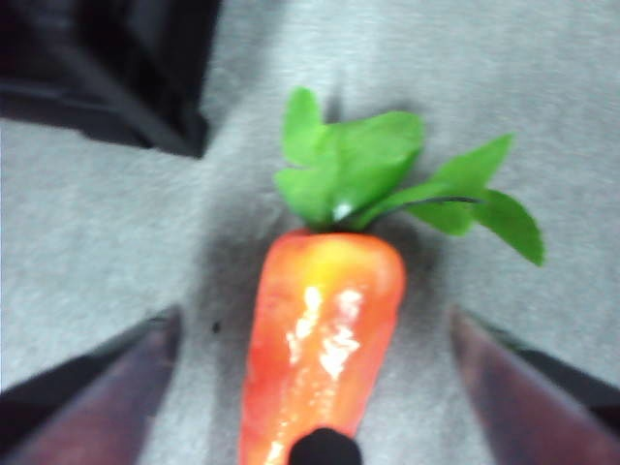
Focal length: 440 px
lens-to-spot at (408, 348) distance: 14.7 cm
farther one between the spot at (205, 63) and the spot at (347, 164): the spot at (205, 63)
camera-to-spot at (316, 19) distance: 16.4 cm
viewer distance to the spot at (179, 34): 13.9 cm
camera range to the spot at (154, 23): 12.2 cm
